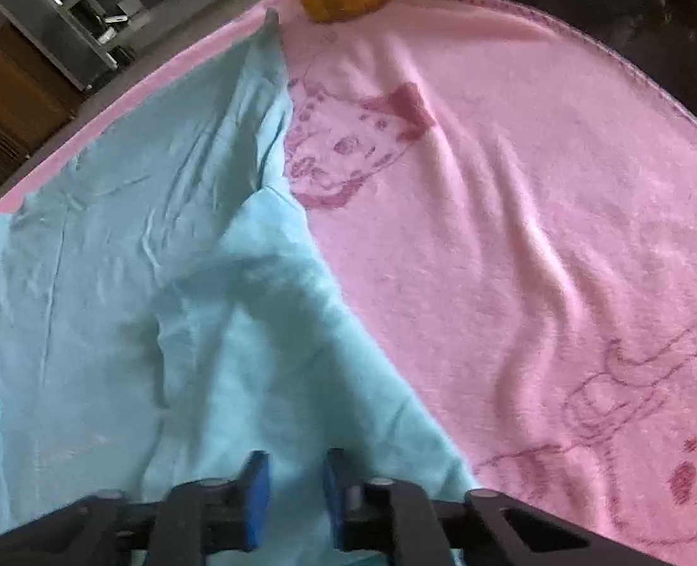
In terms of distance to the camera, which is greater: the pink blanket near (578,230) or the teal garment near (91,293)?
the teal garment
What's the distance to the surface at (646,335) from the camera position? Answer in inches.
around 5.5 in
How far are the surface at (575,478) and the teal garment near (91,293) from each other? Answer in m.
around 0.294 m
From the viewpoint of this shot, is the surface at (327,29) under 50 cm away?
yes
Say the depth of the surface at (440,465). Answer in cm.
around 13.7 cm
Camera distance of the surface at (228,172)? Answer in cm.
around 28.4 cm
